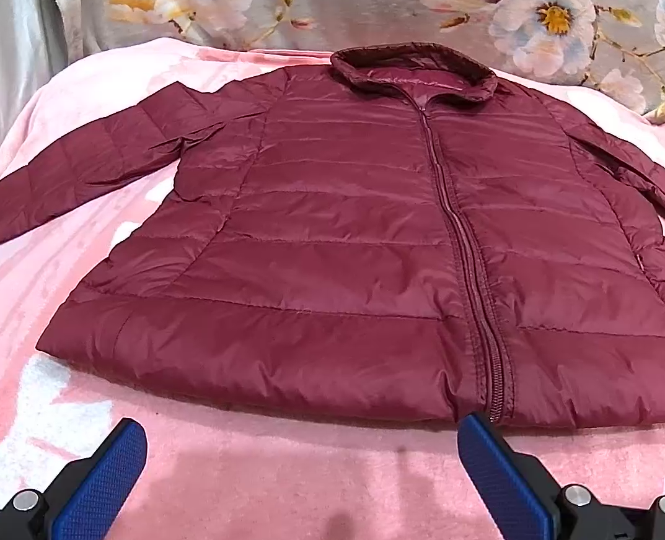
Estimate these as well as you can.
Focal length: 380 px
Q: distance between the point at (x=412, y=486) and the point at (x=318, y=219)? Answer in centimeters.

roughly 18.7 centimeters

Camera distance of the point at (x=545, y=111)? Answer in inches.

roughly 17.6 inches

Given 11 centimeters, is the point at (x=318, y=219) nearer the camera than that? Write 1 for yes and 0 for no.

0

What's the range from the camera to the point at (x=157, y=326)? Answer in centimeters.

roughly 18.6 centimeters

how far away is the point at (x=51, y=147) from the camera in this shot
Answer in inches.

roughly 15.8 inches

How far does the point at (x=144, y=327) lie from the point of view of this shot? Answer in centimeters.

roughly 18.5 centimeters

